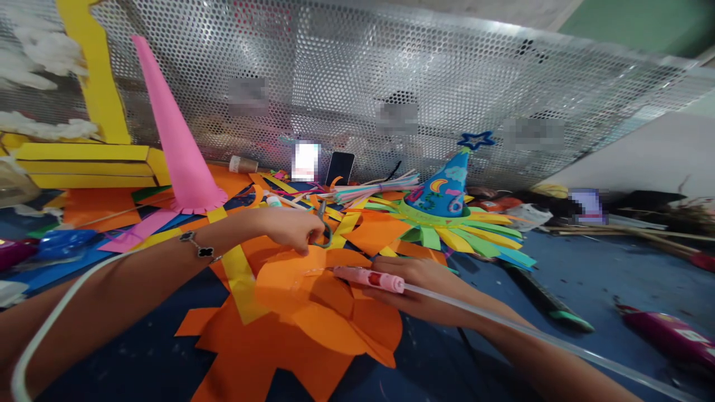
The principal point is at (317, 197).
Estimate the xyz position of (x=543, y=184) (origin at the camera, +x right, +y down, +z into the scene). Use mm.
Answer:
(756, -59, 581)

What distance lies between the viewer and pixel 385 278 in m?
0.207

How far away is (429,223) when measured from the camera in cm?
39.3

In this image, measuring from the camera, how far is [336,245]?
345 millimetres

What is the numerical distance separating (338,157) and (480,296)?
1.566ft

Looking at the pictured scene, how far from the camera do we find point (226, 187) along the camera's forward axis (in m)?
0.470

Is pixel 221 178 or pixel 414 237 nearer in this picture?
pixel 414 237

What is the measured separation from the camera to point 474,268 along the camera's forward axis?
35.3cm

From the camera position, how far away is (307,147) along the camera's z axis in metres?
0.517

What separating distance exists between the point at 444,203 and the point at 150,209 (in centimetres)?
63.0

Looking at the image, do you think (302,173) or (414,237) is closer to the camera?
(414,237)

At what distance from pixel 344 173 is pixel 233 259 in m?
0.413

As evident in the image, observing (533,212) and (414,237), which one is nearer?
(414,237)

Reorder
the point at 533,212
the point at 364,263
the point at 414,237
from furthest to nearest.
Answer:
the point at 533,212 → the point at 414,237 → the point at 364,263

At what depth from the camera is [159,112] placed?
26.6 cm

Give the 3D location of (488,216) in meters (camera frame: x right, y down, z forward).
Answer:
(0.428, 0.060, 0.436)

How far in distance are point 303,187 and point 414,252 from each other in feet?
1.176

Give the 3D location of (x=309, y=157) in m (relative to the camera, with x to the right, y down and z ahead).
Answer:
(-0.026, -0.161, 0.517)

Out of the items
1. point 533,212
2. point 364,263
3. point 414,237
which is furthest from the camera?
point 533,212

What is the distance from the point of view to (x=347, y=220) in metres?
0.407

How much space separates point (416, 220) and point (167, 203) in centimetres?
56.5

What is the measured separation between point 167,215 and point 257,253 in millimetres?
225

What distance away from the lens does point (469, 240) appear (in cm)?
34.0
